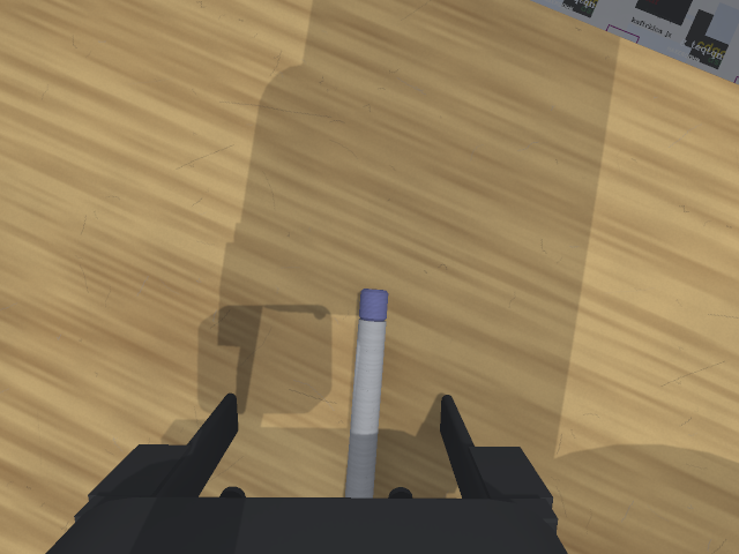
Prompt: How far away from the viewer does the pen at column 366, row 394 sit?
Response: approximately 11.8 centimeters

Prompt: So how far away from us is point column 510, row 88 in this picture?
Response: approximately 12.9 centimeters

Prompt: Point column 195, row 307 closer than 7 centimeters to the lens? Yes or no?
Response: no

Prompt: The pen at column 366, row 394 and point column 14, row 1: distance?
Response: approximately 20.7 centimeters

